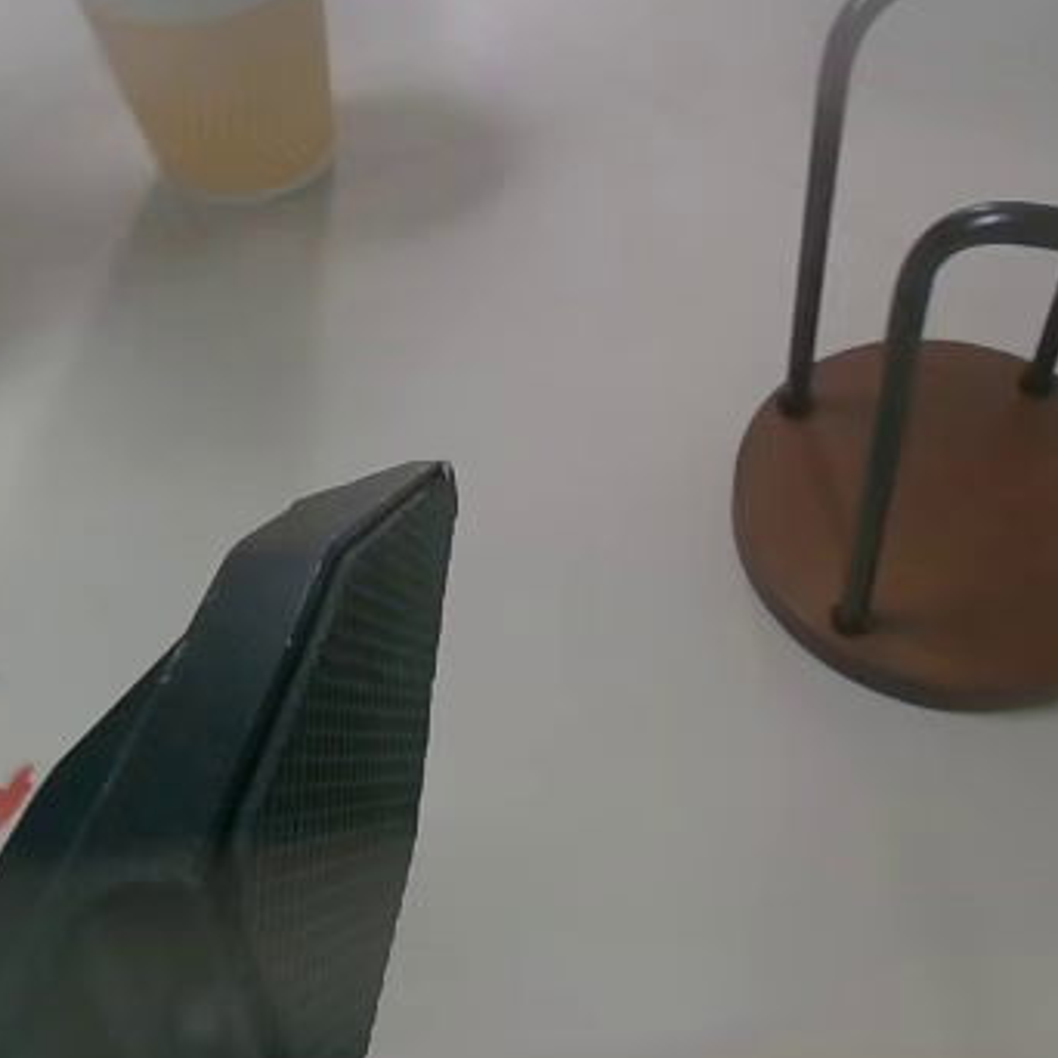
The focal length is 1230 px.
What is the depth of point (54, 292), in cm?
34.1
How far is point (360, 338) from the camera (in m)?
0.329
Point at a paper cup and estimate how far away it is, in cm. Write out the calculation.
Location: (202, 94)
Edges: (93, 29), (322, 11)
Size in the image = sqrt((322 - 93)^2 + (29 - 11)^2) = 230 px
Physical size: about 5.8 cm
Distance from the camera = focal length * physical size / size in the image = 1230 * 5.8 / 230 = 31.0 cm
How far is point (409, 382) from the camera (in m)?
0.318
